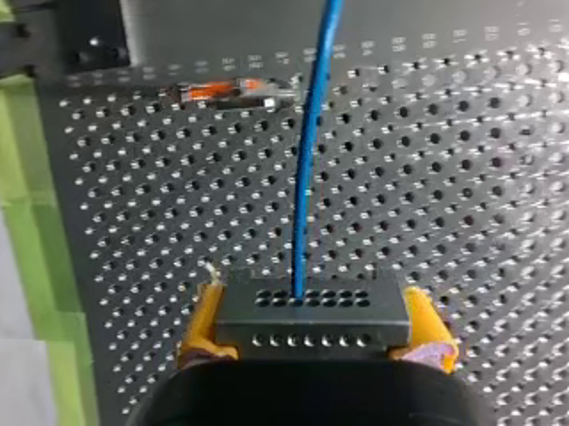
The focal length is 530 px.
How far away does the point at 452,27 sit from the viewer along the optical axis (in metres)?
0.35

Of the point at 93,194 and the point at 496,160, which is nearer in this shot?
the point at 496,160

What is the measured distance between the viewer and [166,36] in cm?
39.1

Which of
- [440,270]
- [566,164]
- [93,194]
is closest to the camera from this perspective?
[566,164]

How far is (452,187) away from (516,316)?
108mm

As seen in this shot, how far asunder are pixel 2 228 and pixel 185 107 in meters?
0.19

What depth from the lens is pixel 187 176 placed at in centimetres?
40.9

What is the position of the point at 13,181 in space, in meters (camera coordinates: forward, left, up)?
(0.438, 0.216, 0.025)

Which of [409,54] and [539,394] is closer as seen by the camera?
[409,54]

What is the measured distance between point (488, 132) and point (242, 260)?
20.1 cm

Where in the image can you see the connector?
[313,311]

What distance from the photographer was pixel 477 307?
38.8 cm

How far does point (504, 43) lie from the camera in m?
0.35

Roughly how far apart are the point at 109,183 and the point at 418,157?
236 mm

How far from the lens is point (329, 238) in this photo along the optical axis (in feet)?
1.31

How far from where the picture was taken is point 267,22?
1.232 feet

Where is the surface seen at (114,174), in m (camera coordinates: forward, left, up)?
(0.421, 0.131, 0.029)

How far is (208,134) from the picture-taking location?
0.40 meters
